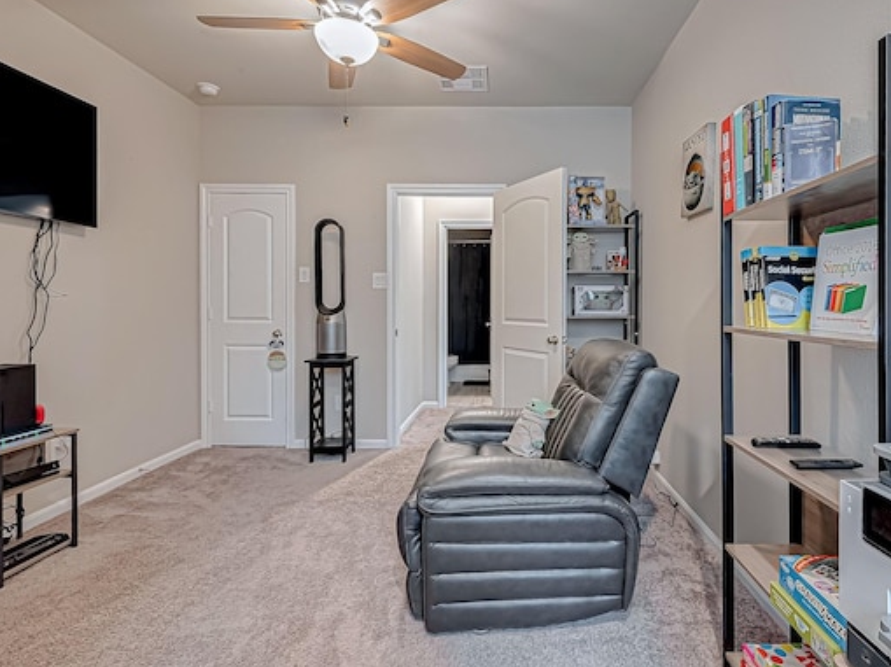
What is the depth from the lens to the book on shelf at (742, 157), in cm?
159.1
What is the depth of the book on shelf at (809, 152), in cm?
141.6
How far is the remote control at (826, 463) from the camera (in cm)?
136.0
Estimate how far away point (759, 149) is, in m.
1.505
